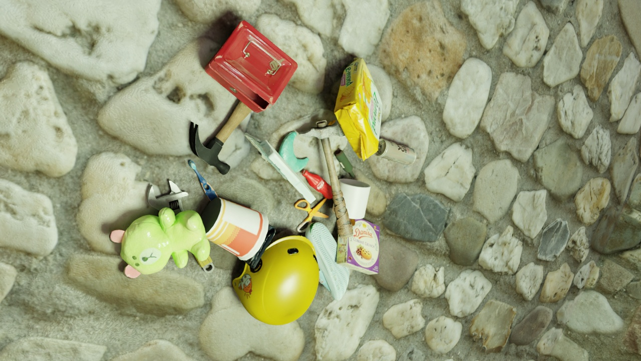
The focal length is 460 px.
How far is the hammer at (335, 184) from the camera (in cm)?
119.6
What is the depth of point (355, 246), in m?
1.310
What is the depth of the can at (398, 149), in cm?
134.7
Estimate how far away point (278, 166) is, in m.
1.058
